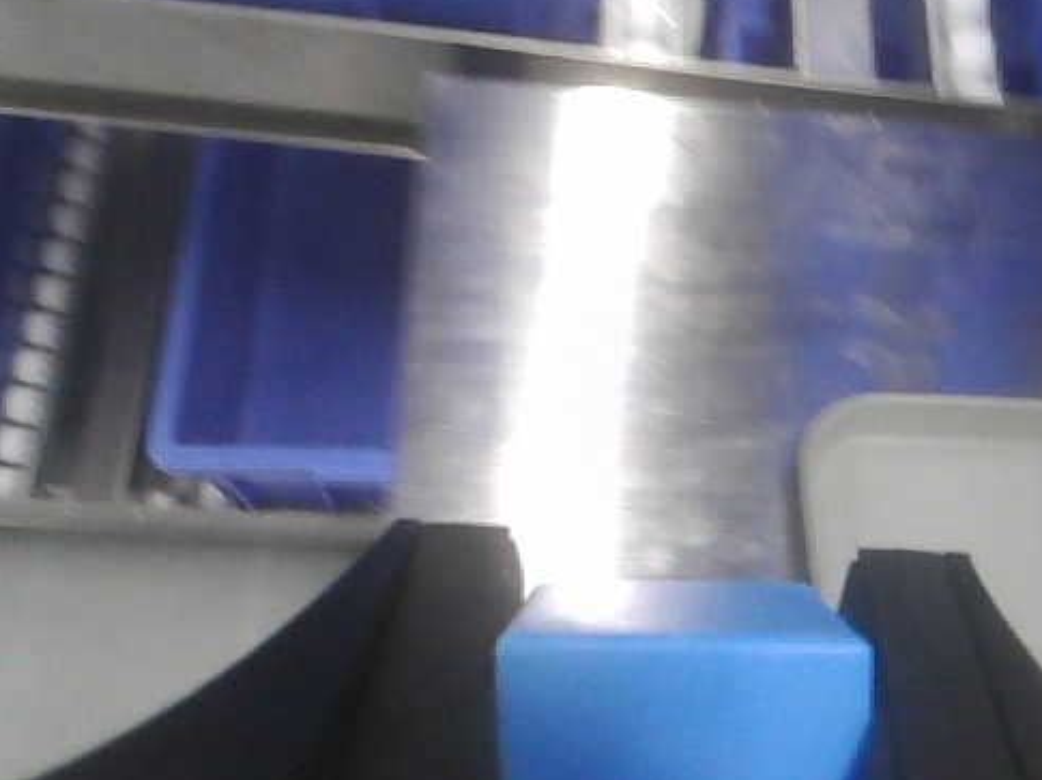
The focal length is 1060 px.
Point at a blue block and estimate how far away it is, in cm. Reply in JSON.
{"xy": [679, 720], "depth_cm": 8.9}
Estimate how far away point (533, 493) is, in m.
0.355
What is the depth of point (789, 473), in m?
0.372
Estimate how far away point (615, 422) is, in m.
0.372
